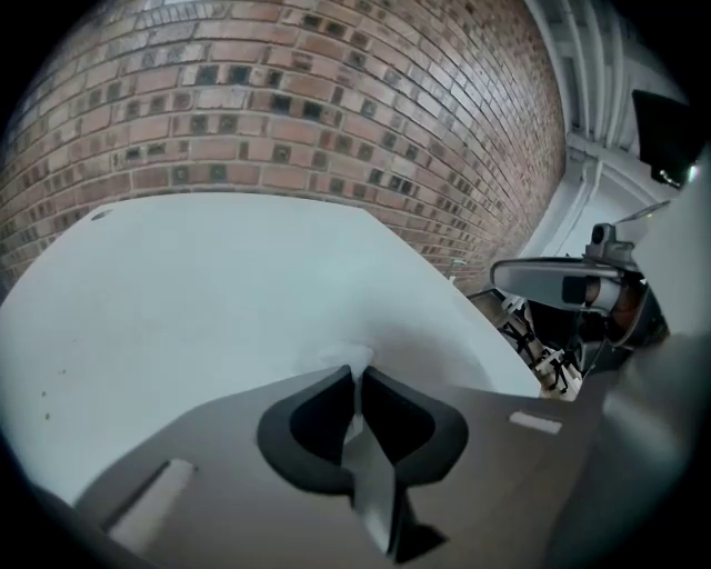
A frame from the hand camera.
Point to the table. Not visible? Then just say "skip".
(200, 299)
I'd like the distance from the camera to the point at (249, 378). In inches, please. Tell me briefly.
Looking through the camera, the point at (249, 378) is about 3.4 inches away.
